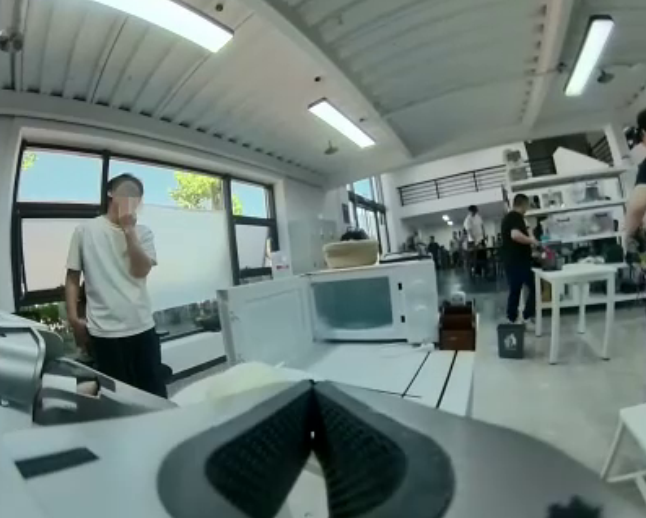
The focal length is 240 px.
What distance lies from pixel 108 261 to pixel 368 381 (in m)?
1.28

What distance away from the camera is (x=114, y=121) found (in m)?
1.85

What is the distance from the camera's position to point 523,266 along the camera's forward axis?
224.7 centimetres

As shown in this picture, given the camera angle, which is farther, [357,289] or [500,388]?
[500,388]

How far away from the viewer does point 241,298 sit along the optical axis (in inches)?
22.50

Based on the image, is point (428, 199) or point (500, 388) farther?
point (428, 199)

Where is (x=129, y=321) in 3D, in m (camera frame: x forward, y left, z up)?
(1.013, 0.968, -0.312)

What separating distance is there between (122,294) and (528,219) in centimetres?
434.2

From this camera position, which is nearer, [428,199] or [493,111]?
[493,111]

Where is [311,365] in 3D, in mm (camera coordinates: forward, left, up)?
(654, 31, -300)

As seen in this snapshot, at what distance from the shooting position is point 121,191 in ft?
3.31

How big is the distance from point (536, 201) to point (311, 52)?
340.0 cm

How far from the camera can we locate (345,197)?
4.77 m

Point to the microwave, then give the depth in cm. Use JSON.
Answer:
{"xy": [362, 303], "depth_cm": 78.7}

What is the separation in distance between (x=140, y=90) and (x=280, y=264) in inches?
102.32

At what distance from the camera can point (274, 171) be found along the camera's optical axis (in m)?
3.89

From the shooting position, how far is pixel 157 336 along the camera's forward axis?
1.20 metres

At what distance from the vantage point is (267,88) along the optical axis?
2147mm
